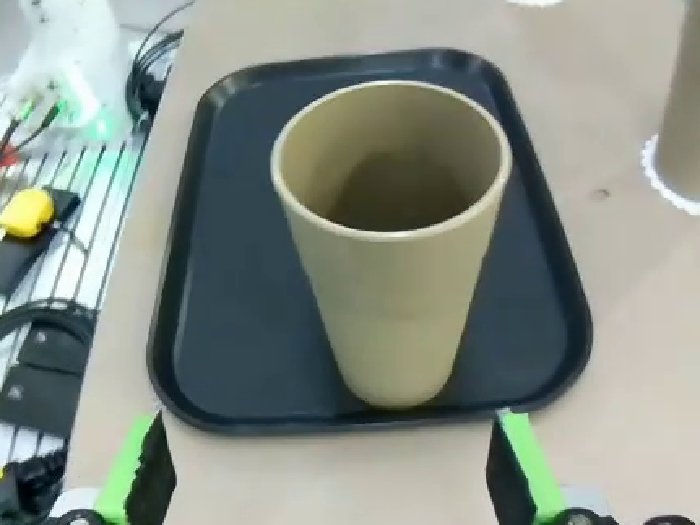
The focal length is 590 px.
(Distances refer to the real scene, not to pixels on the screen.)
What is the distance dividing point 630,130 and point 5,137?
0.70 meters

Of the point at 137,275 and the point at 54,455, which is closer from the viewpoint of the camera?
the point at 137,275

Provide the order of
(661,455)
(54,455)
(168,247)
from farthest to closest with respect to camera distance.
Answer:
(54,455) > (168,247) > (661,455)

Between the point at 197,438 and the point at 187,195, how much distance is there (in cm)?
18.4

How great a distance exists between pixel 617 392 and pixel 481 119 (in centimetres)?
18.9

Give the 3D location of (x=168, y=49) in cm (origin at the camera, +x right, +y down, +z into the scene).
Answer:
(-25.5, -30.3, 77.5)

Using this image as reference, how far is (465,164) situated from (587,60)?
348 millimetres

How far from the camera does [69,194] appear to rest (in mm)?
640

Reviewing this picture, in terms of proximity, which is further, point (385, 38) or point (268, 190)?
point (385, 38)

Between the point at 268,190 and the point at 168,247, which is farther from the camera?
the point at 268,190

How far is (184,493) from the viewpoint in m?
0.30

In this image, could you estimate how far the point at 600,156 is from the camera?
1.403ft

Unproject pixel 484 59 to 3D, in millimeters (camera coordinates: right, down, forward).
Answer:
(119, -177, 488)

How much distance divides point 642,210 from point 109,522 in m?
0.40

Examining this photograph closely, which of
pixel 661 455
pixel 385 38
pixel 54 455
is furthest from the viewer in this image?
pixel 385 38

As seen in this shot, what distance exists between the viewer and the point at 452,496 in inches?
11.30

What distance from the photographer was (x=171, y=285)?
0.37 m

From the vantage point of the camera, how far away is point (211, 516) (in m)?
0.29

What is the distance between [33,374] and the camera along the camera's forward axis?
0.50 meters

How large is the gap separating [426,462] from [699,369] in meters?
0.18

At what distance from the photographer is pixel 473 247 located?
206 mm

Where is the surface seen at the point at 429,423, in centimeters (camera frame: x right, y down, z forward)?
(4.3, 8.5, 30.3)

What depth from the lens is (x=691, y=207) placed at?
1.282ft
